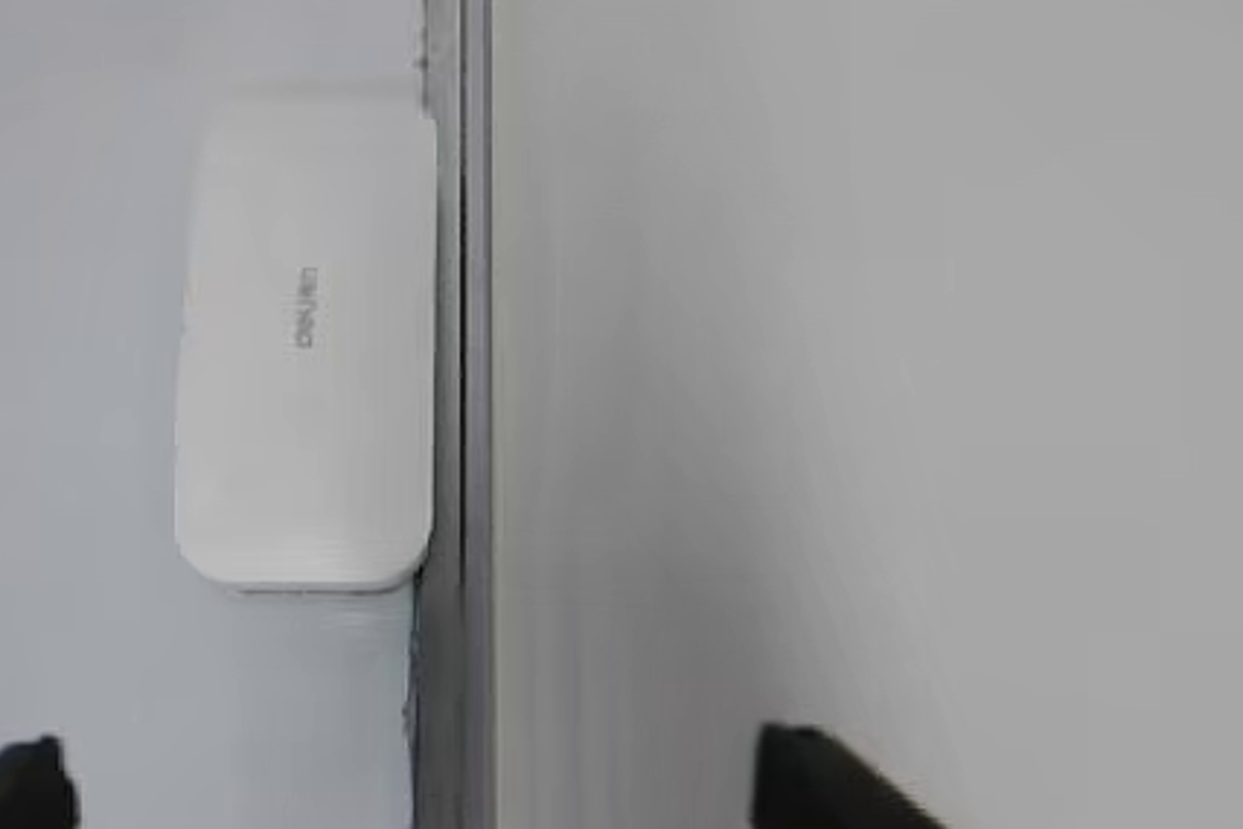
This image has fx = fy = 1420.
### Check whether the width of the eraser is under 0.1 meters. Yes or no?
yes

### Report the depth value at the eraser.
0.352 meters from the camera.

